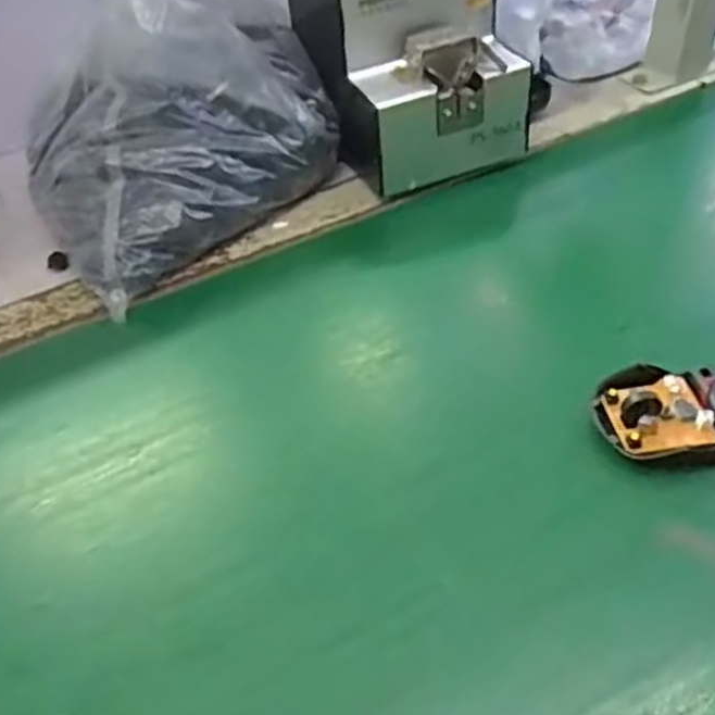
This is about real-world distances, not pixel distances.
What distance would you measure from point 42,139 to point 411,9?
0.960ft

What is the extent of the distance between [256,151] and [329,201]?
0.228 feet

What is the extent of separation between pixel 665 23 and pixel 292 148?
1.136ft

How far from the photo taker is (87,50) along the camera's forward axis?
55.3 cm

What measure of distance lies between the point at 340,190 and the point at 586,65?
0.776 feet

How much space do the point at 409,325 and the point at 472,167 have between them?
0.13 metres

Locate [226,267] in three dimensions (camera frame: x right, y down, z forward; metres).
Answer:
(-0.094, -0.065, 0.543)

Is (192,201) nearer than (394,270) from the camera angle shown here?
Yes

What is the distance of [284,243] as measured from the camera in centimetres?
56.0

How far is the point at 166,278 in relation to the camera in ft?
1.71

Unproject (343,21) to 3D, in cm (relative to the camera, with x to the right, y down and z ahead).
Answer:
(-1.0, -23.9, 53.2)

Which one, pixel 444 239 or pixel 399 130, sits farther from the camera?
pixel 444 239

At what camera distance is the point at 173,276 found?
524mm

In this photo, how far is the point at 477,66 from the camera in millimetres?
549

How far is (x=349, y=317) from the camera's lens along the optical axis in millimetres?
594

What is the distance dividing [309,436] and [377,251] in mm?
162

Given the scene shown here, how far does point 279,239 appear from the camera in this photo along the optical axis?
564 mm

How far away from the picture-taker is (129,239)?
503 millimetres

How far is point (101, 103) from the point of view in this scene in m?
0.54

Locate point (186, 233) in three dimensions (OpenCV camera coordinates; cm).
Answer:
(-12.0, -8.7, 52.5)

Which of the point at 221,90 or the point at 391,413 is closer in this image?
the point at 221,90
